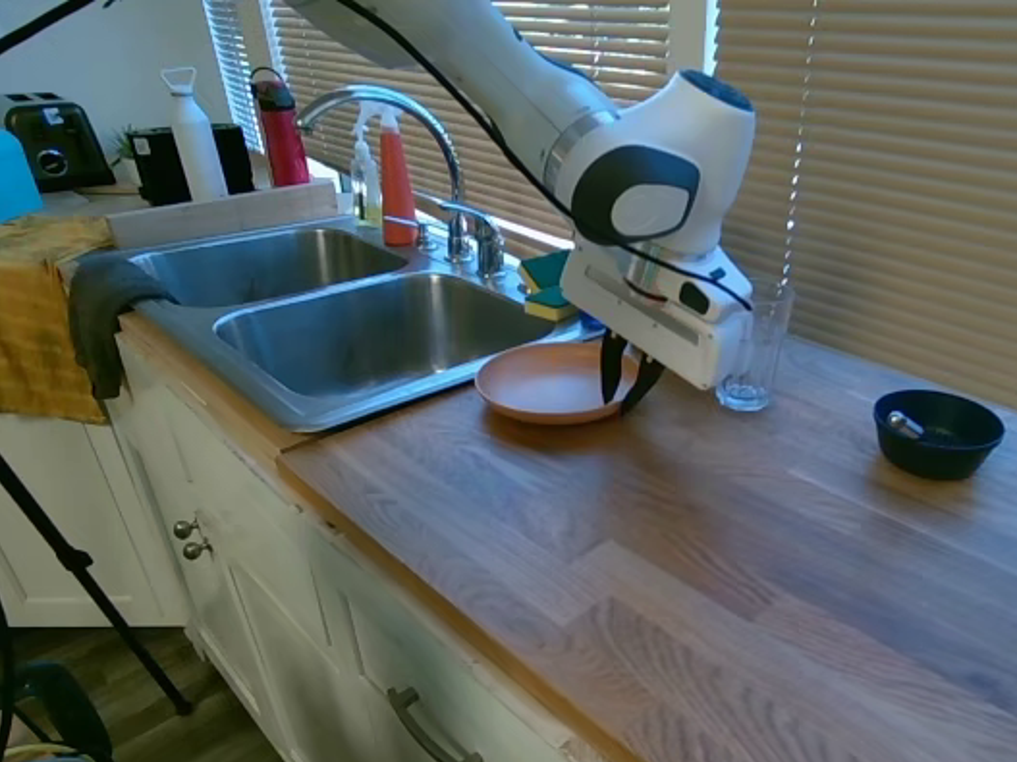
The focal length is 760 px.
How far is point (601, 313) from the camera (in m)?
0.766
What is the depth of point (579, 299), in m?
0.776
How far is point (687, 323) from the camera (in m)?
0.704
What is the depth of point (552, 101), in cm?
59.5
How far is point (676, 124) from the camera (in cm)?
57.3
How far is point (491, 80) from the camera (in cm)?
57.6
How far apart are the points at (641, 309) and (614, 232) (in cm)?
15.5
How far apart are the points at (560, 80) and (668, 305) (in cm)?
21.1
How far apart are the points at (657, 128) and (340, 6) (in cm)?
24.9
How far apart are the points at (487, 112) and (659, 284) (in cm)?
19.9
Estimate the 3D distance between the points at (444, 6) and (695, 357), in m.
0.381
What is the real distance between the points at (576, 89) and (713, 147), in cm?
11.8
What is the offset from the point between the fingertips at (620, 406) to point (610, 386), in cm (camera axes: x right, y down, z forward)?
-1.1, -2.0, -1.6
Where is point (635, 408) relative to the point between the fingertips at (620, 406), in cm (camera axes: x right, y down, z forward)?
1.6, 0.4, -2.5
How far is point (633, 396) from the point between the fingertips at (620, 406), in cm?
3.9
